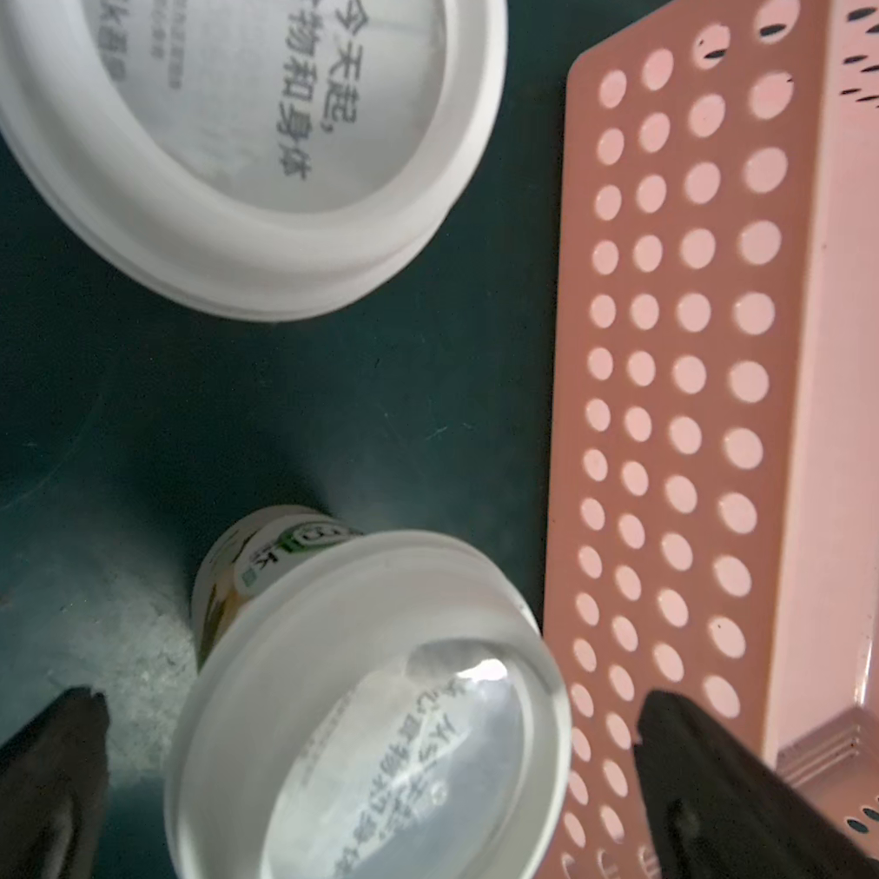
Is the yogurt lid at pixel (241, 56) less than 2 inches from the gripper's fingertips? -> no
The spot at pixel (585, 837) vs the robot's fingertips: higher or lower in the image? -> lower
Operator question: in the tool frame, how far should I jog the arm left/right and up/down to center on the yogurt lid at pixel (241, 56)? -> 1.8 centimetres left, 9.1 centimetres up
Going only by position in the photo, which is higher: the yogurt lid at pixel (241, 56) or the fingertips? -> the yogurt lid at pixel (241, 56)
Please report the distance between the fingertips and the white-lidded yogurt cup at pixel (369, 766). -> 0.7 centimetres
